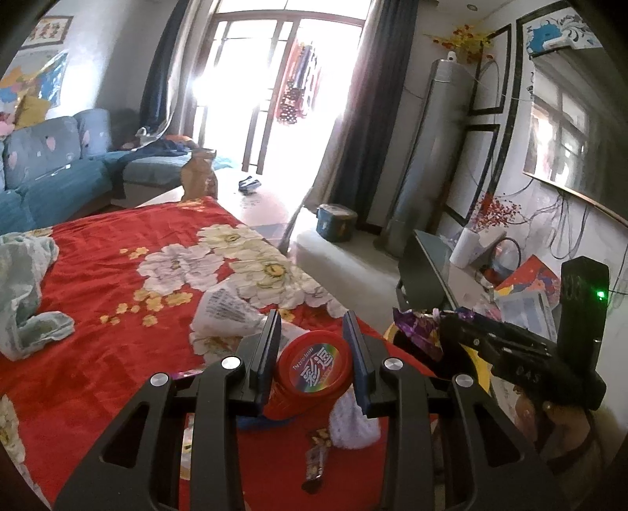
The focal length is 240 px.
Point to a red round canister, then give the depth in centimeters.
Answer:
(310, 372), 8.5 centimeters

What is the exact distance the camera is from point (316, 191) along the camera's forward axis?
7.022ft

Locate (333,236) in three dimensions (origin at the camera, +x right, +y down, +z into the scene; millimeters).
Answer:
(172, -176, 1972)

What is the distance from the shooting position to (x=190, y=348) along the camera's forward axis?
0.26 metres

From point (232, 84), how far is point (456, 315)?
2851mm

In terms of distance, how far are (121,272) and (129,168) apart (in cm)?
177.6

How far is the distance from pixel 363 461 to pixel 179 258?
437mm

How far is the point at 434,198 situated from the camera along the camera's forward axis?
177.6 cm

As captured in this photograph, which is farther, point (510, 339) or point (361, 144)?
point (361, 144)

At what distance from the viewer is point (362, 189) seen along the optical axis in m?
2.07

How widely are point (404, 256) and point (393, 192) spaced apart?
34.34 inches

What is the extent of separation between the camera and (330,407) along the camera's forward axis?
0.24 meters

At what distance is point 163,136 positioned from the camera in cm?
196.4

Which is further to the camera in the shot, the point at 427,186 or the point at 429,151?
the point at 427,186

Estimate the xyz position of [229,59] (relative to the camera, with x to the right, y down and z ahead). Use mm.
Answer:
(-914, -2170, 1859)

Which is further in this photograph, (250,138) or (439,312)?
(250,138)

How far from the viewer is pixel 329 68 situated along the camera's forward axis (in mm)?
2192

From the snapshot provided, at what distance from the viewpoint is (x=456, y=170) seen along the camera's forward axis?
168.6 cm

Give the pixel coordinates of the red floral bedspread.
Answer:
[98, 275]
